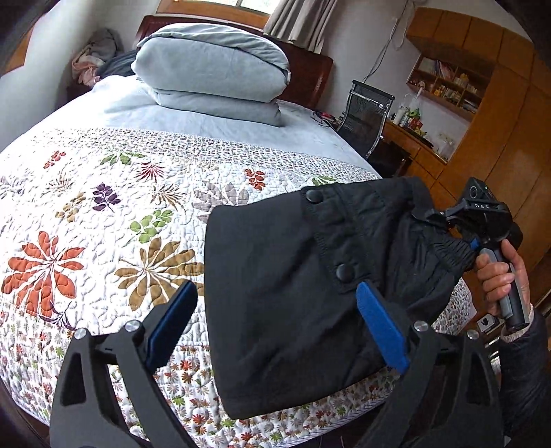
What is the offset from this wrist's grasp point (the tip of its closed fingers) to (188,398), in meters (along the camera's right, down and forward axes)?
(-0.106, 0.171, 0.048)

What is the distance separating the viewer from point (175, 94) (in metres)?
0.70

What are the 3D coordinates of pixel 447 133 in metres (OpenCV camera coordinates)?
(2.071, -1.146, 1.762)

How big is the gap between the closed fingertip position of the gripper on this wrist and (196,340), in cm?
18.9

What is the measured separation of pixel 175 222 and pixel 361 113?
1.56 m

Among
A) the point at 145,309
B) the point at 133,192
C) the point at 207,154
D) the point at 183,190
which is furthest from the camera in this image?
the point at 207,154

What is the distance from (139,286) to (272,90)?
0.91m

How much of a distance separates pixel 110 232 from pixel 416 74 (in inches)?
132.48

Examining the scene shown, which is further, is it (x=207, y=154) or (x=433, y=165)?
(x=433, y=165)

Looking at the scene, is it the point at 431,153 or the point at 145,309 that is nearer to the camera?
the point at 145,309

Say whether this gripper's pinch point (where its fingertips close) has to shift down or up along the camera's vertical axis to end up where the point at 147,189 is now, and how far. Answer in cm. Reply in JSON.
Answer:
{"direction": "up", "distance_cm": 12.0}

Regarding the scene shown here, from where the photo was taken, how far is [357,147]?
1462 millimetres

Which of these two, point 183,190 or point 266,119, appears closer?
point 183,190

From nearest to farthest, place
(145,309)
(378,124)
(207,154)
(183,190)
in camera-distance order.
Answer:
(145,309), (183,190), (207,154), (378,124)

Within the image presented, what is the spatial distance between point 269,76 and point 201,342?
0.98 meters

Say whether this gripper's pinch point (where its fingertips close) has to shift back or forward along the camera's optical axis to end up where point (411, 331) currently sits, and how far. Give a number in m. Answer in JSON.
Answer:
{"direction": "back", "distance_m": 0.063}

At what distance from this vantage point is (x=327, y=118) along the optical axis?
5.930 ft

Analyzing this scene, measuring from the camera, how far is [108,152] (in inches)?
16.83

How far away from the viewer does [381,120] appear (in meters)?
1.19

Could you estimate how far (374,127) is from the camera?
4.211ft

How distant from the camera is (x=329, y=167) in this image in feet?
2.65

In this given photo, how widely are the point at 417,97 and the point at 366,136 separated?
172.2cm

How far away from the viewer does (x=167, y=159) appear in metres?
0.51

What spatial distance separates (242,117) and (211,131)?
0.23m

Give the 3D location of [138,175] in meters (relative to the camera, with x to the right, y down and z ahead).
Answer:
(-0.332, -0.126, 0.422)

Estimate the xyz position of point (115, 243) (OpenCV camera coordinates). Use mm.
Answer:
(-273, 26, 283)

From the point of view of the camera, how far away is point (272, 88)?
0.80 m
